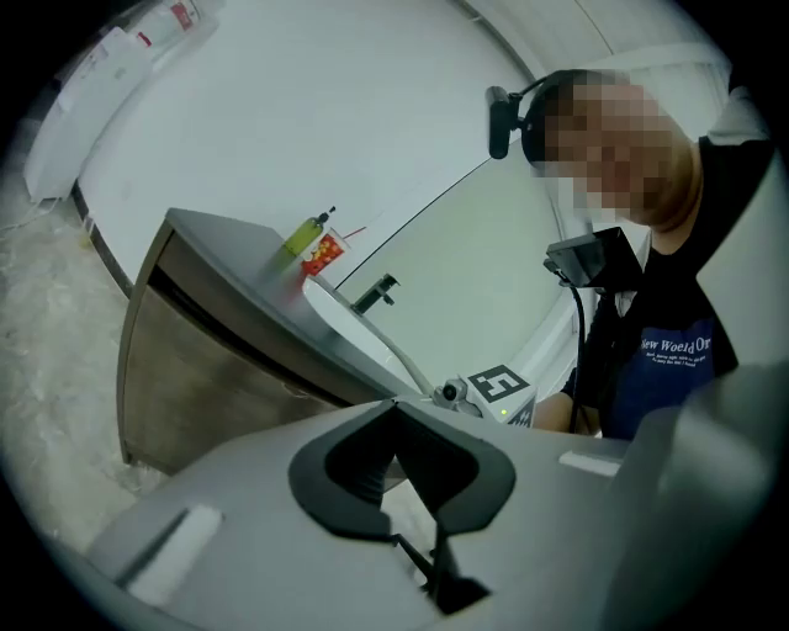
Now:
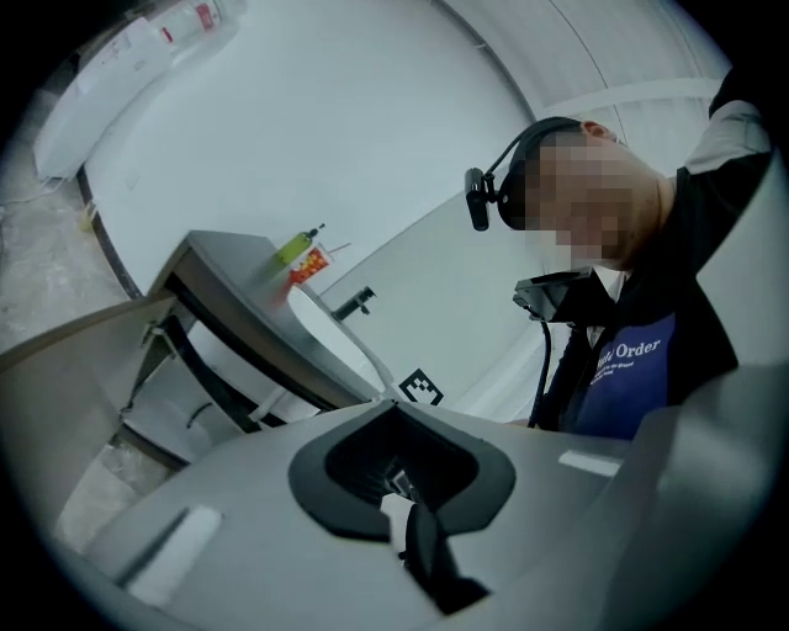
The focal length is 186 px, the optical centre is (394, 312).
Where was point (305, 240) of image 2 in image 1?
[315, 227]
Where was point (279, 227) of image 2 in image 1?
[286, 216]
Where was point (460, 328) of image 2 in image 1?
[486, 313]
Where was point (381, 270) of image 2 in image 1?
[401, 255]
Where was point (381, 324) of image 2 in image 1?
[404, 314]
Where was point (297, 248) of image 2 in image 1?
[307, 236]
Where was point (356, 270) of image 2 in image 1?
[374, 257]
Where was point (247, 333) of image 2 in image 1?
[250, 332]
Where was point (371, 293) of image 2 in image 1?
[393, 281]
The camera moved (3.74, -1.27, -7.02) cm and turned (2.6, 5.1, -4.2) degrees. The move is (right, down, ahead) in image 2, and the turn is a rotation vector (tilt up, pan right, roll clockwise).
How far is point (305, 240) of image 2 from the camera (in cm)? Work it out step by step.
Same point in image 1: (315, 227)
Lens distortion: too large to triangulate
Estimated depth: about 55.6 cm
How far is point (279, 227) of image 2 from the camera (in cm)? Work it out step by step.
Same point in image 1: (286, 216)
Lens distortion: too large to triangulate
Estimated depth: about 63.0 cm
